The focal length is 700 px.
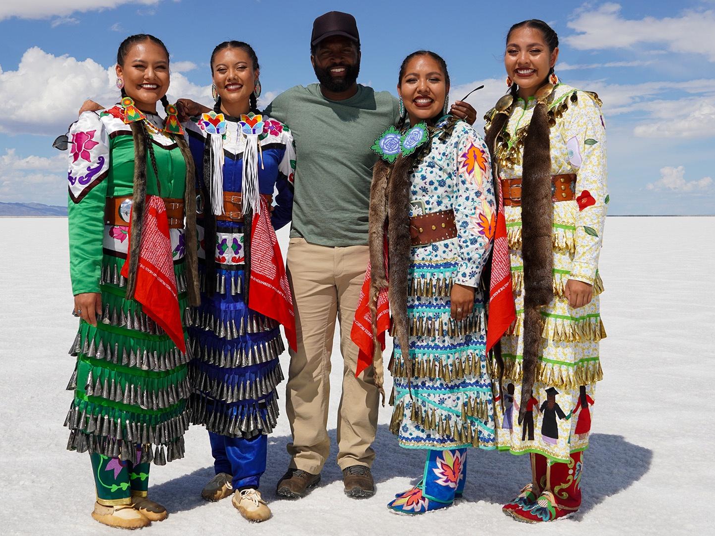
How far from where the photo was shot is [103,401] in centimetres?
336

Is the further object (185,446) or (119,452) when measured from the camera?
(185,446)

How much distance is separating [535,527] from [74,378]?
95.8 inches

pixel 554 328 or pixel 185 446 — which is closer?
pixel 554 328

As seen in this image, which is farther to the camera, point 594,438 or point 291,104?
point 594,438

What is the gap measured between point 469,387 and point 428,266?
652 mm

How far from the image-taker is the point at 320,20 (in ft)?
13.6

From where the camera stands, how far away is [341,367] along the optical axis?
7.10 meters

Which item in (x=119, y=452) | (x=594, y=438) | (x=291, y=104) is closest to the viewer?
(x=119, y=452)

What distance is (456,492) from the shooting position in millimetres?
3944

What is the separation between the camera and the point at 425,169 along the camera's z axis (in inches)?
139

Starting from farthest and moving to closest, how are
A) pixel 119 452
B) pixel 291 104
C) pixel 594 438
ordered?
pixel 594 438 → pixel 291 104 → pixel 119 452

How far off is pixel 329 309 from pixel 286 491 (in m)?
1.06

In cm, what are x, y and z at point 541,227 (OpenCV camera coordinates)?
(88, -20, 339)

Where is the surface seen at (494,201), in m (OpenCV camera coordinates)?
(0.68, -0.33, 3.50)

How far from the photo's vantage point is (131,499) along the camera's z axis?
3.56m

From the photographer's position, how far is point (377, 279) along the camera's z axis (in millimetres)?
3684

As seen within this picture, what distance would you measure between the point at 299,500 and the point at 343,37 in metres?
2.67

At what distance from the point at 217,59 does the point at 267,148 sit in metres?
0.53

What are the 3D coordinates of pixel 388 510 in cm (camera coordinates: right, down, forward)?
(16, 131, 378)

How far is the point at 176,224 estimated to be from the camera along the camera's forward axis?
3.47 metres

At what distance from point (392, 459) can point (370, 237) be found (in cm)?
173

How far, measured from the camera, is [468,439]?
359 centimetres
